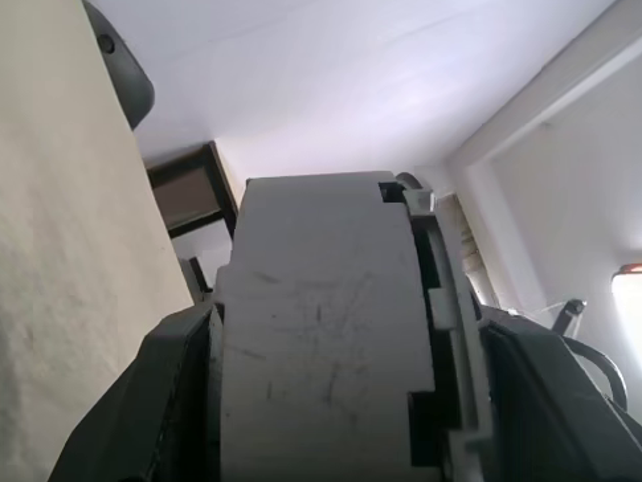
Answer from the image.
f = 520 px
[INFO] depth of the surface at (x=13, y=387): 187 millimetres.
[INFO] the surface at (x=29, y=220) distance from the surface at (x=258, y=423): 240 millimetres.
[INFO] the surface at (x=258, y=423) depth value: 68 millimetres.
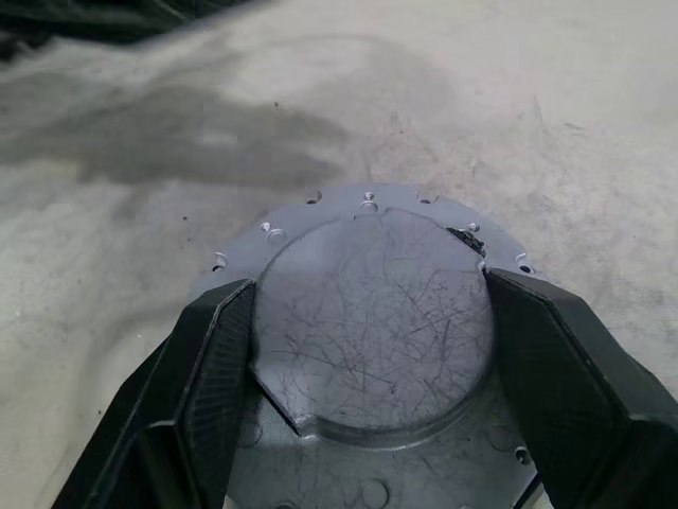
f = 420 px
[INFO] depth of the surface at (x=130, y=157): 183 millimetres.
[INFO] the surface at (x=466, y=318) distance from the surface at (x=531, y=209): 83 millimetres.
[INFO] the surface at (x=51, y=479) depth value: 110 millimetres.
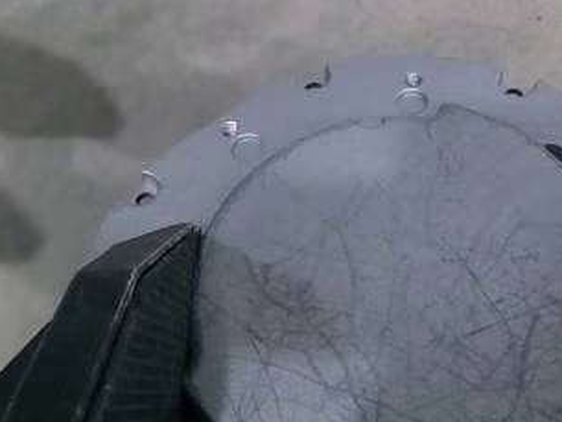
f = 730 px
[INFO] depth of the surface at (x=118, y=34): 195 millimetres.
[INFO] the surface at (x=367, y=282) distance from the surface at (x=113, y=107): 107 millimetres.
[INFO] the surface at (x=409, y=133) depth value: 104 millimetres.
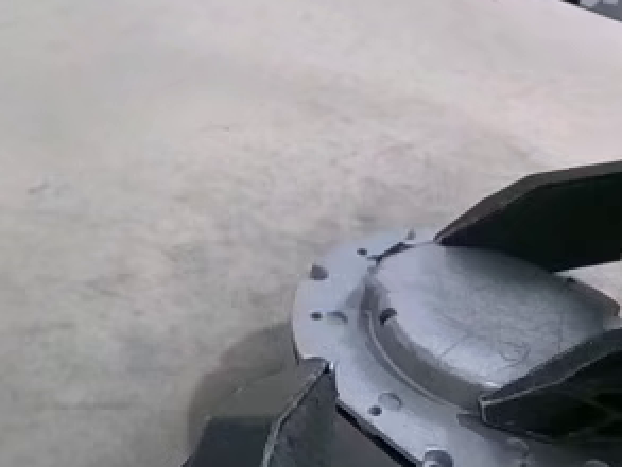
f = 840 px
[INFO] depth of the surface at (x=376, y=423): 158 millimetres.
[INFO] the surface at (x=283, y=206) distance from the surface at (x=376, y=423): 131 millimetres.
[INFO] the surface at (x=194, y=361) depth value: 212 millimetres.
